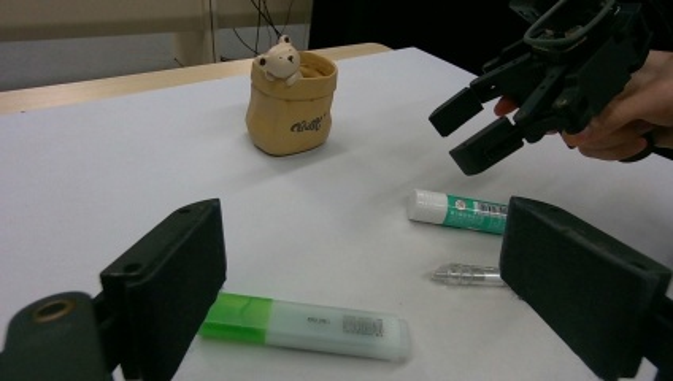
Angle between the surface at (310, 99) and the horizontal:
88°
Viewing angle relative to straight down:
50°
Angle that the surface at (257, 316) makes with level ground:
4°
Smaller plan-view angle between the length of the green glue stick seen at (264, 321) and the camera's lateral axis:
3°
